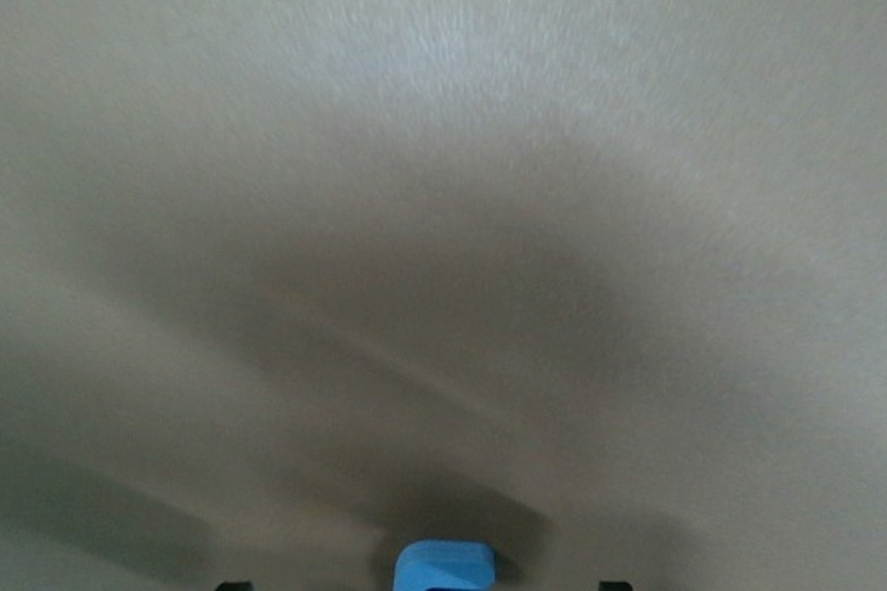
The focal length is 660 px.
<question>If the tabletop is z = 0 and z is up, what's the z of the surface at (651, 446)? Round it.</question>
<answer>0 cm.</answer>
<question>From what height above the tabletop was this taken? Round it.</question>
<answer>14 cm.</answer>
